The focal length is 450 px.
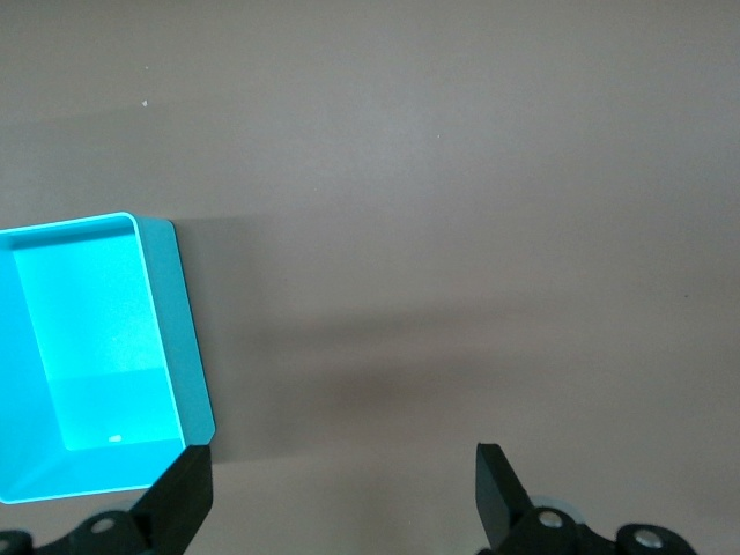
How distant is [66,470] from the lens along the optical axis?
1.934 ft

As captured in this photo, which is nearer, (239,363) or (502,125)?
(502,125)

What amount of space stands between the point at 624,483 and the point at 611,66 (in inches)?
21.57

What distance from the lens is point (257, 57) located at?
540 millimetres

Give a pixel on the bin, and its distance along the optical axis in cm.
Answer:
(175,325), 53.8 cm

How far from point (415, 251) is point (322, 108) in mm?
211

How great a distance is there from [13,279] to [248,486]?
1.382 feet

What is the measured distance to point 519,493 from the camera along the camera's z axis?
117mm

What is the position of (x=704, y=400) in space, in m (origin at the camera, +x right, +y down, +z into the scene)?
(0.442, 0.158, 0.592)

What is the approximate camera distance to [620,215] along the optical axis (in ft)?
1.824

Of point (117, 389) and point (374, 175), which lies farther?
point (117, 389)

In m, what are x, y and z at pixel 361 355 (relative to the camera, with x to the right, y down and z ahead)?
(-0.016, 0.097, 0.599)

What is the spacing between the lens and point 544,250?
1.859 ft

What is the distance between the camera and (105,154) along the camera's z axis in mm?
566

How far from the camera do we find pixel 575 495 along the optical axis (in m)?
0.622

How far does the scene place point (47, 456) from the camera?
0.603 m

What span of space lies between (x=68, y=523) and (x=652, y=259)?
2.936ft
